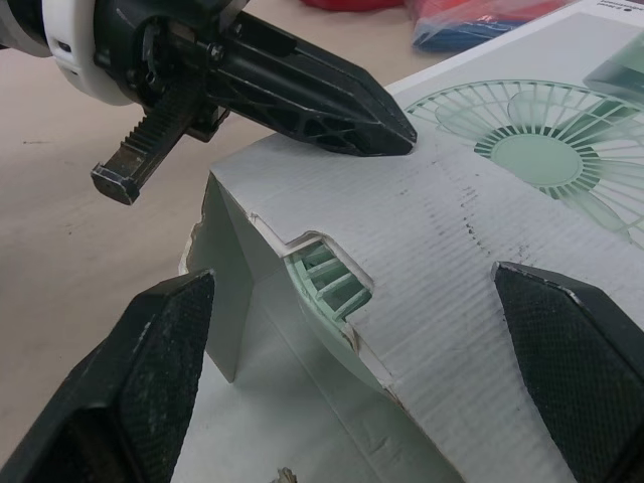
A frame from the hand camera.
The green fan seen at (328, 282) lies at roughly 119 mm from the camera.
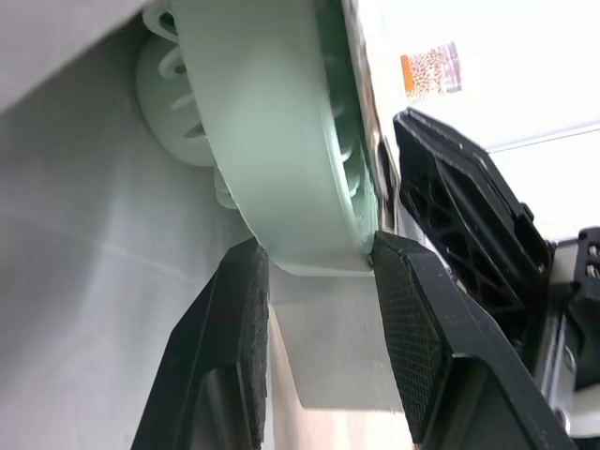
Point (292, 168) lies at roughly 69 mm from the camera.
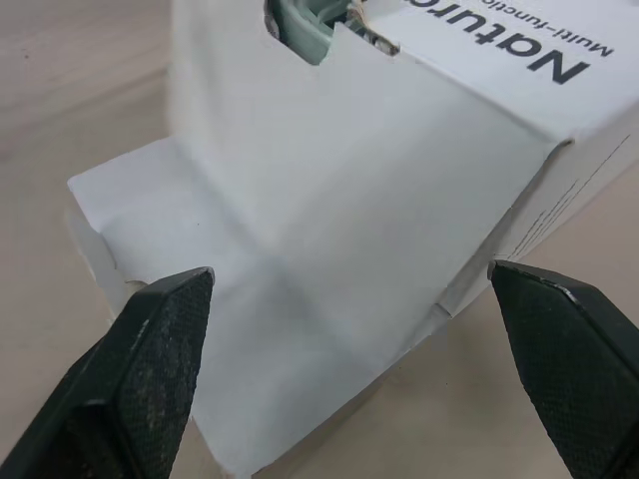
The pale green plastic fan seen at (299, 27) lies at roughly 106 mm from the camera.
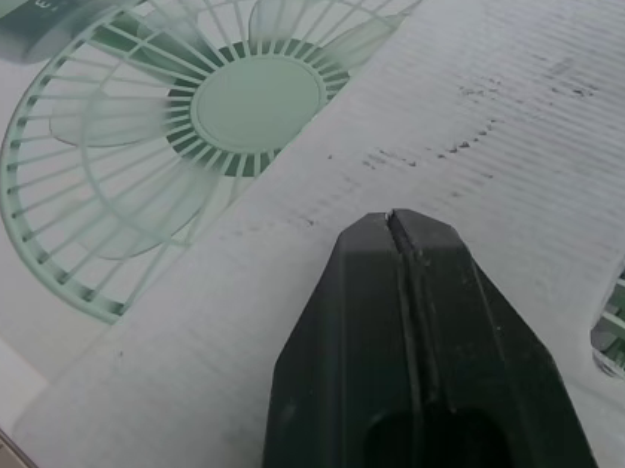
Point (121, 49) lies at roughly 145 mm from the camera.
